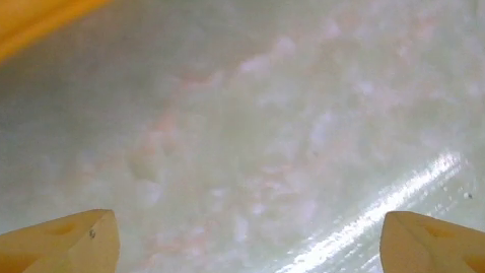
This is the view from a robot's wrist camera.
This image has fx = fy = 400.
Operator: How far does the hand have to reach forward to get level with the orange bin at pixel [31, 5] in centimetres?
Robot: About 10.5 cm
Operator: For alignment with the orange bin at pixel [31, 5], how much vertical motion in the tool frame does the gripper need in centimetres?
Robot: 1.4 cm up
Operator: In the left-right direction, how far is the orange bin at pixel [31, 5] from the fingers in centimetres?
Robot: 10.0 cm left
